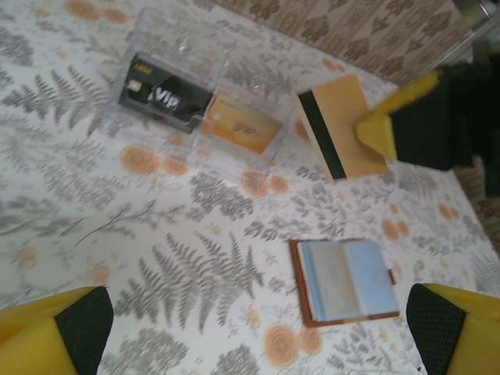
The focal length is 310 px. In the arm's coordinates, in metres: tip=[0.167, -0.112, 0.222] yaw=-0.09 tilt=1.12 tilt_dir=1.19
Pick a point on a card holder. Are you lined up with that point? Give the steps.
Card holder: at (348, 280)
Spot straight below the gripper: (127, 356)
Error right in the picture ≈ 0.249 m
Error up in the picture ≈ 0.095 m
Picture right, in the arm's axes = (cos(yaw), sin(yaw)) = (cos(-0.09), sin(-0.09)) = (0.996, -0.090)
Picture up, in the arm's axes = (-sin(yaw), cos(yaw)) = (0.090, 0.996)
Move = error right × picture right + error up × picture up = 0.249 × (0.996, -0.090) + 0.095 × (0.090, 0.996) = (0.257, 0.072) m
Target = tip + move = (0.167, -0.112) + (0.257, 0.072) = (0.424, -0.040) m
Length of the move = √(0.257² + 0.072²) = 0.267 m
Lined up (within 0.02 m)? 0.267 ≥ 0.02, so no
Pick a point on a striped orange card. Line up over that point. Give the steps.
Striped orange card: at (337, 129)
Spot straight below the gripper: (127, 356)
Error right in the picture ≈ 0.099 m
Error up in the picture ≈ 0.151 m
Picture right, in the arm's axes = (cos(yaw), sin(yaw)) = (cos(-0.09), sin(-0.09)) = (0.996, -0.090)
Picture up, in the arm's axes = (-sin(yaw), cos(yaw)) = (0.090, 0.996)
Move = error right × picture right + error up × picture up = 0.099 × (0.996, -0.090) + 0.151 × (0.090, 0.996) = (0.112, 0.141) m
Target = tip + move = (0.167, -0.112) + (0.112, 0.141) = (0.279, 0.029) m
Length of the move = √(0.112² + 0.141²) = 0.180 m
Lined up already (within 0.02 m)? 0.180 ≥ 0.02, so no
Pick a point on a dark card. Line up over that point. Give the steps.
Dark card: at (164, 98)
Spot straight below the gripper: (127, 356)
Error right in the picture ≈ -0.023 m (measured in the arm's xy plane; from this camera angle, the point appears right of the landing spot)
Error up in the picture ≈ 0.242 m
Picture right, in the arm's axes = (cos(yaw), sin(yaw)) = (cos(-0.09), sin(-0.09)) = (0.996, -0.090)
Picture up, in the arm's axes = (-sin(yaw), cos(yaw)) = (0.090, 0.996)
Move = error right × picture right + error up × picture up = -0.023 × (0.996, -0.090) + 0.242 × (0.090, 0.996) = (-0.001, 0.243) m
Target = tip + move = (0.167, -0.112) + (-0.001, 0.243) = (0.166, 0.131) m
Length of the move = √((-0.001)² + 0.243²) = 0.243 m
Lined up already (within 0.02 m)? 0.243 ≥ 0.02, so no
